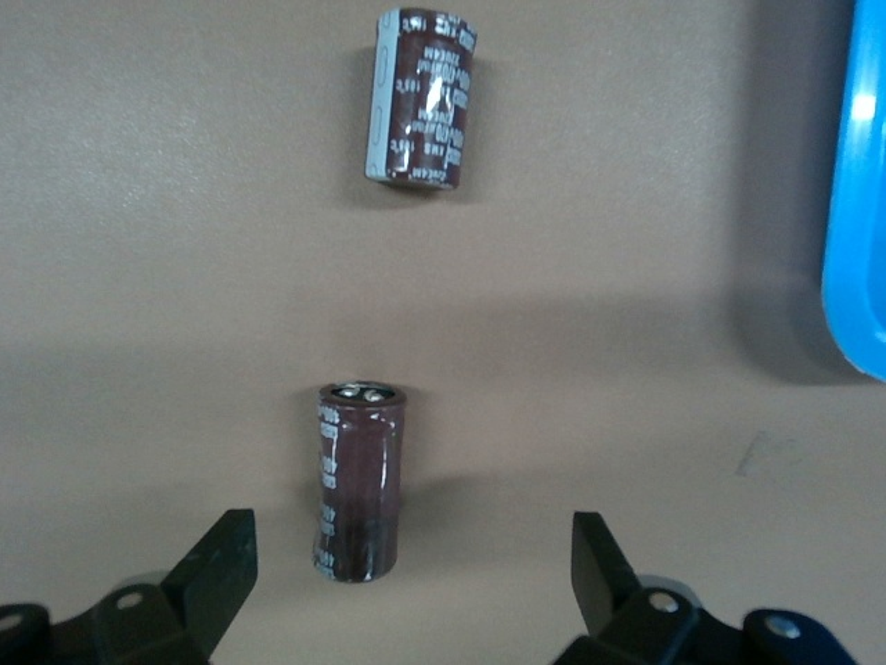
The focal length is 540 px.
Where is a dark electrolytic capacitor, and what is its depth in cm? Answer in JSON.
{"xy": [425, 47], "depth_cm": 14.7}
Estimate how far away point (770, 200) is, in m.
0.193
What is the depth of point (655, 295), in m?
0.195
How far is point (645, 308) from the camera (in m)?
0.195
